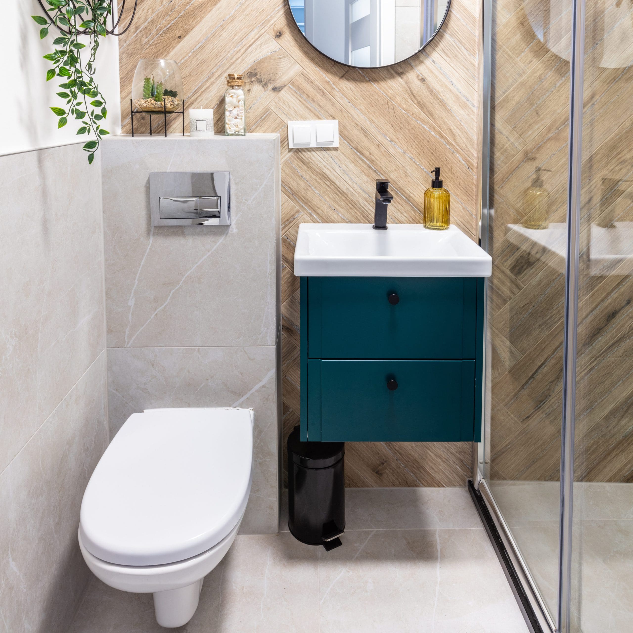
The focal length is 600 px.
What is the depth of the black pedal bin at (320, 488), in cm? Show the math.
Edge pixels: (299, 425), (300, 541)
True size ≈ 34.9 cm
Size in the image = √((300 - 299)² + (541 - 425)²) = 116 px
Distance = focal length · true size / size in the image = 600 · 34.9 / 116 = 180.5 cm
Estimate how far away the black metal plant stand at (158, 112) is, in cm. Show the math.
Edge pixels: (130, 117), (184, 117)
True size ≈ 15.5 cm
Size in the image = 184 - 130 = 54 px
Distance = focal length · true size / size in the image = 600 · 15.5 / 54 = 172.2 cm
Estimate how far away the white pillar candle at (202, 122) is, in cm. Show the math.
Edge pixels: (201, 108), (201, 136)
True size ≈ 8.2 cm
Size in the image = 136 - 108 = 28 px
Distance = focal length · true size / size in the image = 600 · 8.2 / 28 = 175.7 cm
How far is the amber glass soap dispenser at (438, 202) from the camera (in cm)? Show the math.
Edge pixels: (437, 166), (436, 229)
True size ≈ 19.6 cm
Size in the image = √((437 - 436)² + (229 - 166)²) = 63 px
Distance = focal length · true size / size in the image = 600 · 19.6 / 63 = 186.7 cm
